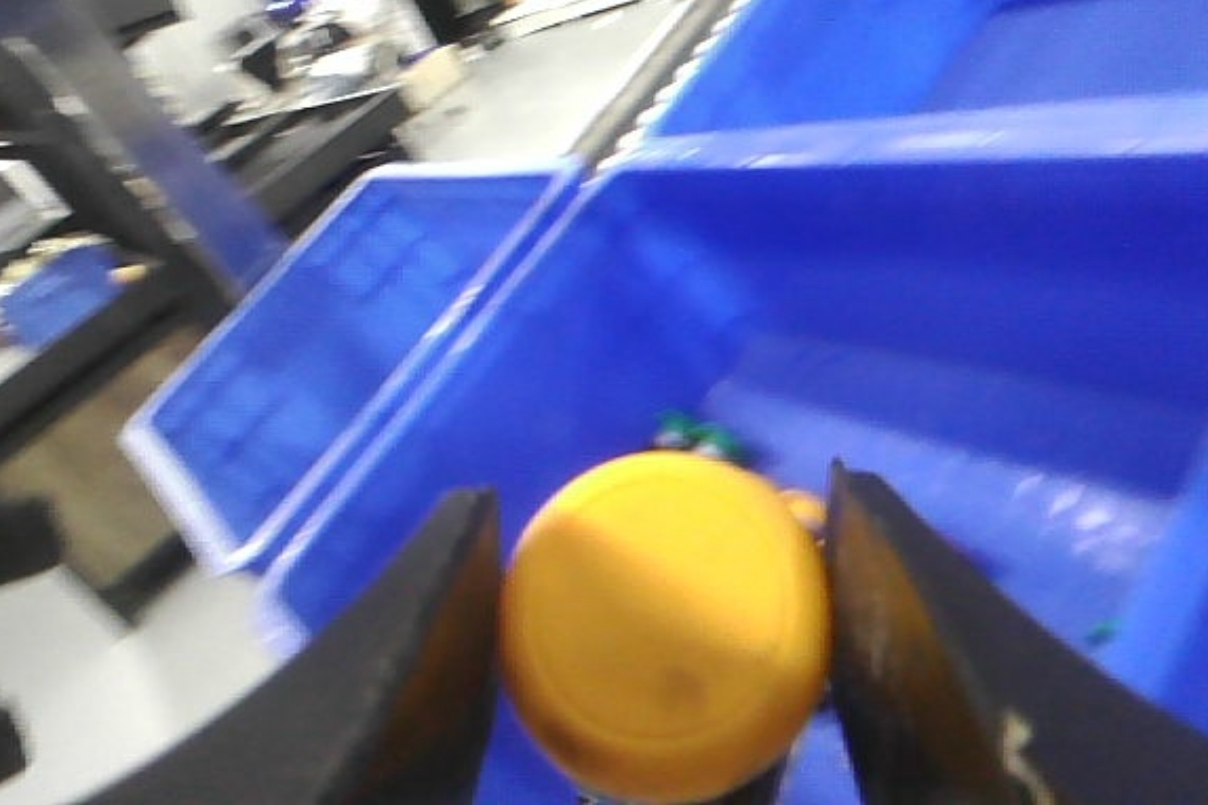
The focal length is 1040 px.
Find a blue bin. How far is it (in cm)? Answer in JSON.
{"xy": [243, 441], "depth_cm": 95.4}
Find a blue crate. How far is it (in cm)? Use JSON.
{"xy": [1055, 329], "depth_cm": 47.5}
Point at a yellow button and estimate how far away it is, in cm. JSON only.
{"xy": [665, 637], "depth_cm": 11.3}
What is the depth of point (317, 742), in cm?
6.9
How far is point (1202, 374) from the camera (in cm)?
43.4
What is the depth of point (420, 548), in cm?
9.7
